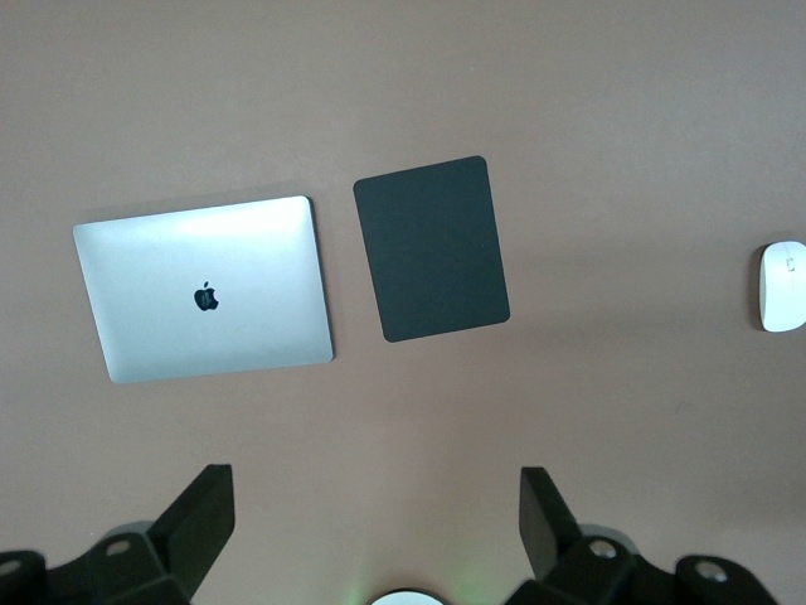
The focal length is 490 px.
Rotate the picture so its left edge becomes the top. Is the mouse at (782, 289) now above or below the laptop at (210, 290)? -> below
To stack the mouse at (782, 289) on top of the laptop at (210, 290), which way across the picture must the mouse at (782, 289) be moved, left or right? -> left
